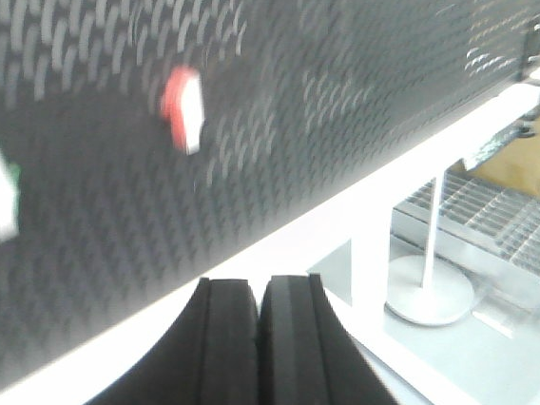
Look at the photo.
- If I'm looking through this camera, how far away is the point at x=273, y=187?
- Roughly 43.2 centimeters.
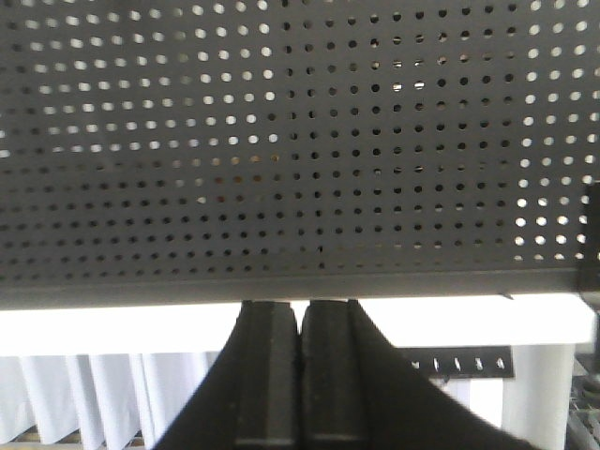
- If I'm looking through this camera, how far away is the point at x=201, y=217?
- Roughly 38.9 centimeters.
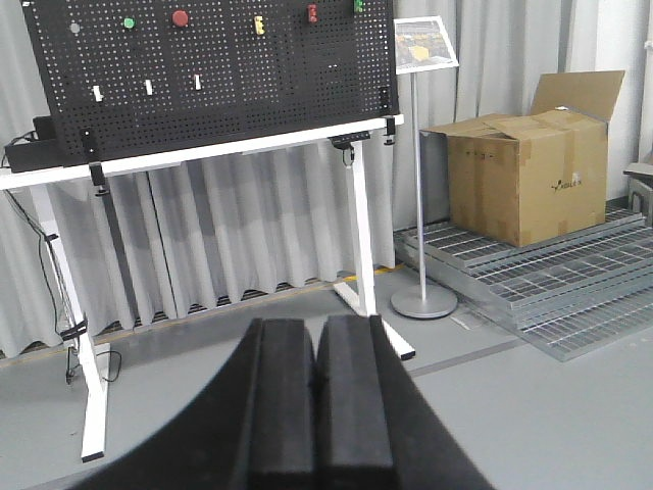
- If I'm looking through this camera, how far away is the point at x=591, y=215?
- Roughly 217.5 centimeters.
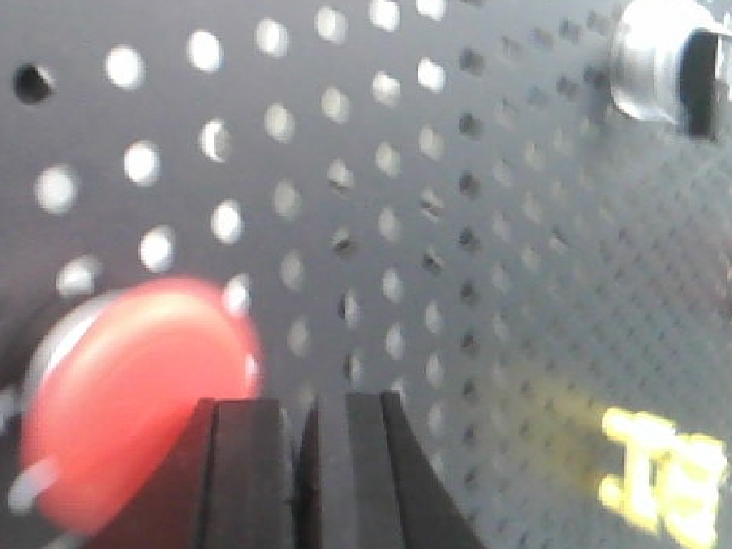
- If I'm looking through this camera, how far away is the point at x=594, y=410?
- Roughly 30.0 centimeters.
